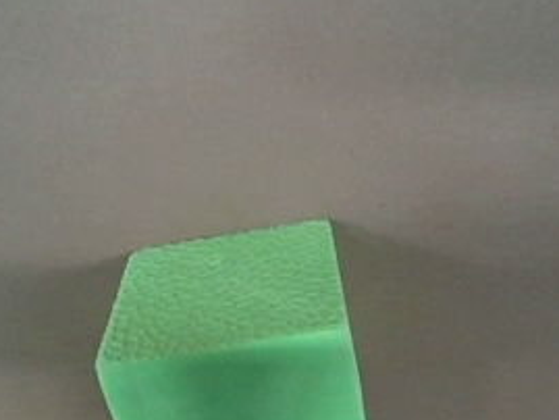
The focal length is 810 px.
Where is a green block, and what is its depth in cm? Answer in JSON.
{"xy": [229, 379], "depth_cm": 19.0}
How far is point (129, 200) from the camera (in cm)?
23.5
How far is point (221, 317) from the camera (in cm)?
20.0
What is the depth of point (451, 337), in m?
0.259
